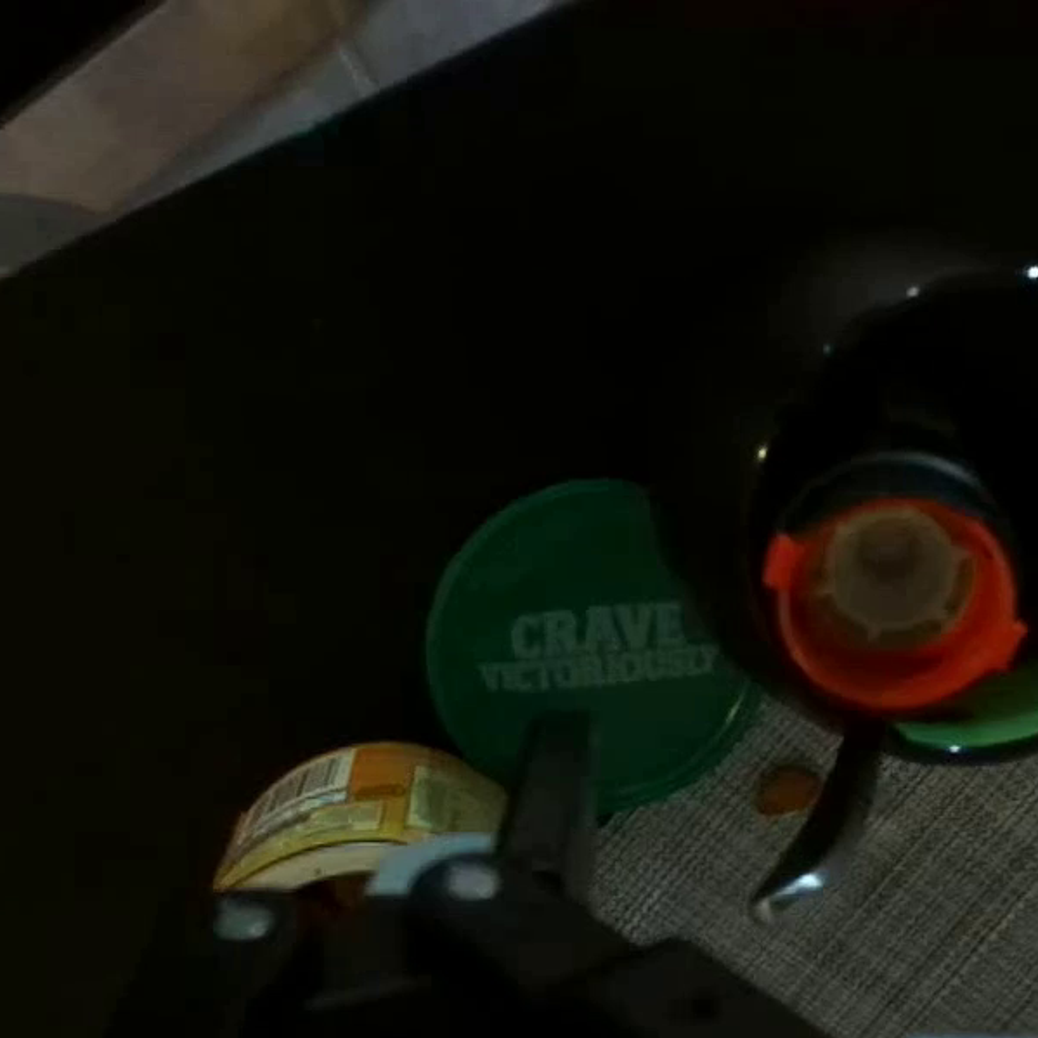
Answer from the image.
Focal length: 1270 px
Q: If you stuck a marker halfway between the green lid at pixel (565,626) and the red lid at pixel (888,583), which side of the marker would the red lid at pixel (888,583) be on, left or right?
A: right
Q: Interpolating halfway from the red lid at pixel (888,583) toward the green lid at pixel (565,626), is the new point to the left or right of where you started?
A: left
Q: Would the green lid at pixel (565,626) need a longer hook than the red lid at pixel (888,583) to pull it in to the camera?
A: yes
